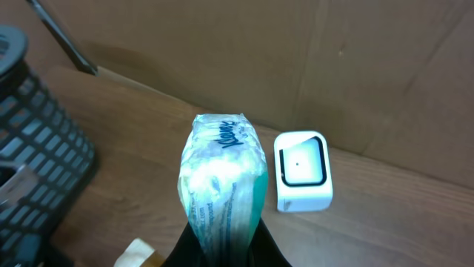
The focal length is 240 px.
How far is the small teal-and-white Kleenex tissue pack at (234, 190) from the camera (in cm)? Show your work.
True span ≈ 2.6 cm
Endpoints: (178, 190), (266, 190)
Span in the image = 266 − 178 = 88 px
Depth = focal length × true span ÷ span in the image = 240 × 2.6 ÷ 88 = 7.1 cm
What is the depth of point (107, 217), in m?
0.449
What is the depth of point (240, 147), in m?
0.073
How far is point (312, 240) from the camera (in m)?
0.395
